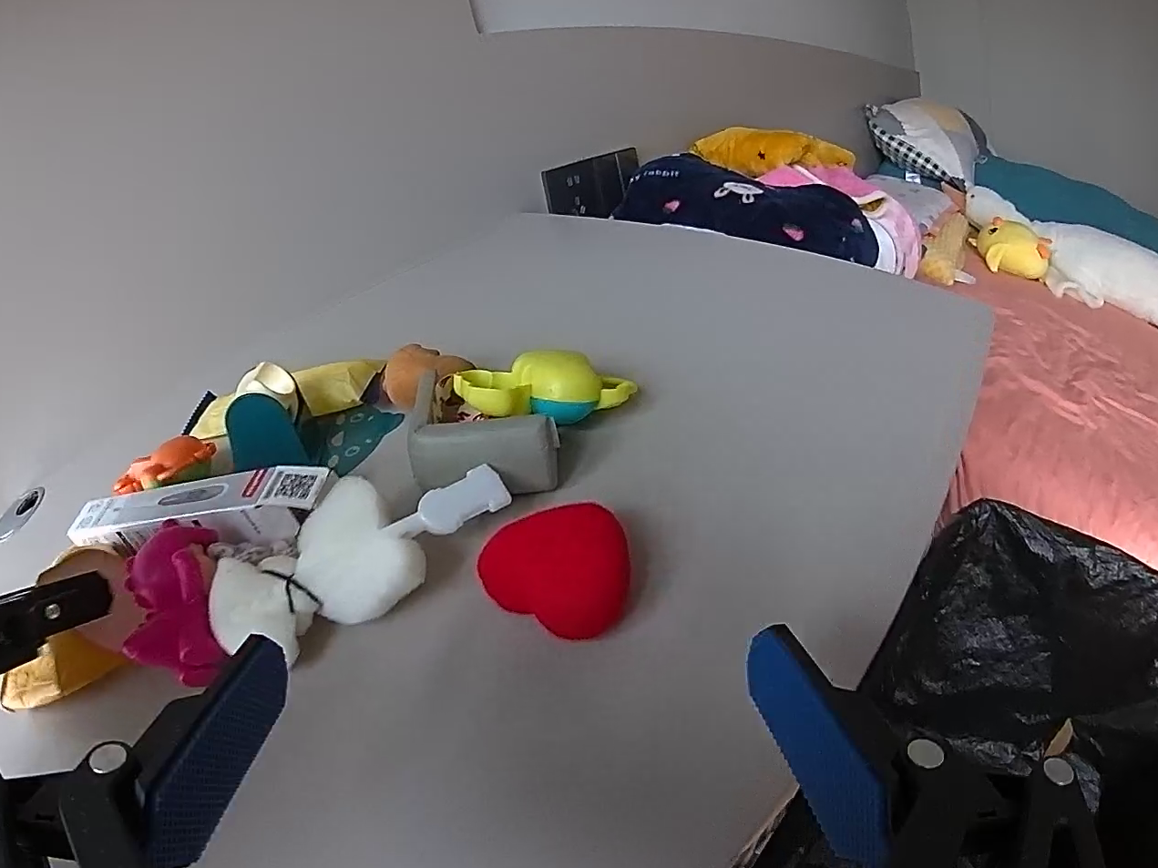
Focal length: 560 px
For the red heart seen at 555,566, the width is 4.6 centimetres.
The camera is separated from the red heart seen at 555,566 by 16.2 centimetres.
